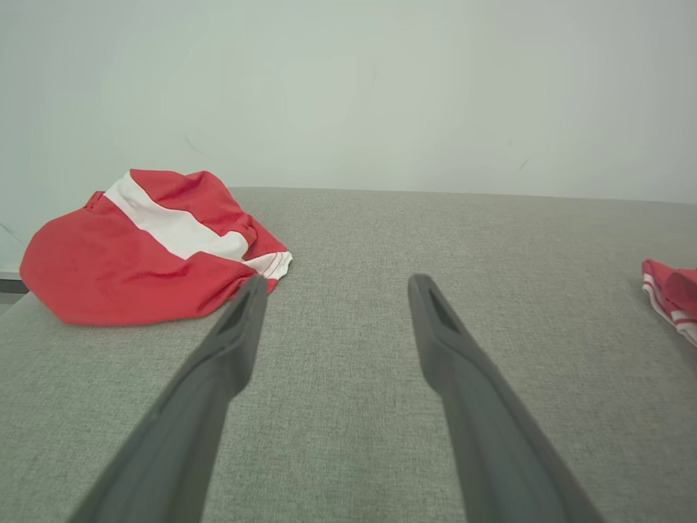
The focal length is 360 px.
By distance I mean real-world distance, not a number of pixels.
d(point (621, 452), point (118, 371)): 29.6 centimetres
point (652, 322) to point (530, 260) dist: 9.5 centimetres
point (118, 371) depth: 21.7 centimetres
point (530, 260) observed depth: 31.1 centimetres
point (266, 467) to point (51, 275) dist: 22.9 centimetres
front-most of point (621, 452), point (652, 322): point (621, 452)
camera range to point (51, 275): 25.9 centimetres
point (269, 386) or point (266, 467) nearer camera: point (266, 467)
